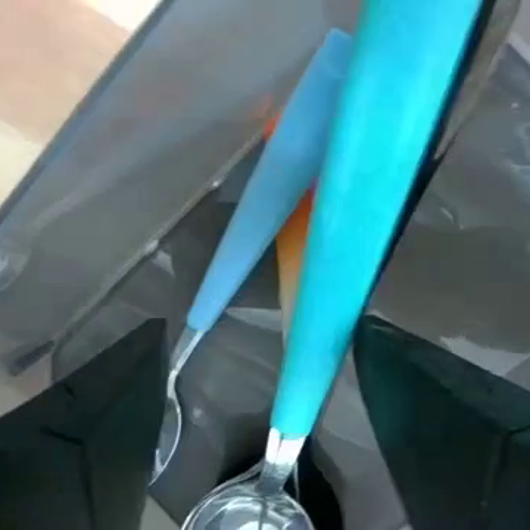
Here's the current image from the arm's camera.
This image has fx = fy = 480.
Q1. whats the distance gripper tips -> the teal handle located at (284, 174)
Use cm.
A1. The gap is 4.3 centimeters.

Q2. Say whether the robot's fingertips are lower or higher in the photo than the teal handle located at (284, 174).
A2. The robot's fingertips are lower in the photo.

